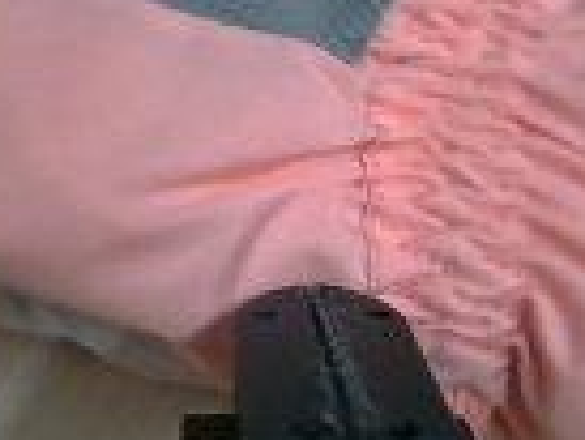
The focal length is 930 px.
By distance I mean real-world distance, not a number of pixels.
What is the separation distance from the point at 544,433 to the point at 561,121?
5.3 cm

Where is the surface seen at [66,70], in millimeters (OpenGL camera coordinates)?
(-29, 19, -118)

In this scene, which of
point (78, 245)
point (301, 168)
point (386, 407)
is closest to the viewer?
point (386, 407)

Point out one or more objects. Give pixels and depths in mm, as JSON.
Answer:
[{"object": "pink glove", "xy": [181, 160], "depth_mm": 119}]

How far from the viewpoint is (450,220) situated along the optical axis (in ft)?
0.428

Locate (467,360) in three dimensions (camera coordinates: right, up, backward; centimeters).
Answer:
(2.2, -1.8, -11.9)

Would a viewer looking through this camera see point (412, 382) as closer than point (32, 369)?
Yes

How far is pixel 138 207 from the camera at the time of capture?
0.373 feet

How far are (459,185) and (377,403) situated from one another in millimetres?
57

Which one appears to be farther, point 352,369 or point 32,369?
point 32,369

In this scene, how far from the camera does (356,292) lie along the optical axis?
117 millimetres

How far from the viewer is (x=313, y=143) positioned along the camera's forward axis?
5.10 inches

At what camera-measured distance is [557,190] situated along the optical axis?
0.445ft

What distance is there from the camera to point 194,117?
12.3cm

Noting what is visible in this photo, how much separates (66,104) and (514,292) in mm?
62

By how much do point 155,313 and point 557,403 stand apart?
0.050 m

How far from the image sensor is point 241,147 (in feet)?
0.406

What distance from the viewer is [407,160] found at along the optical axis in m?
0.137
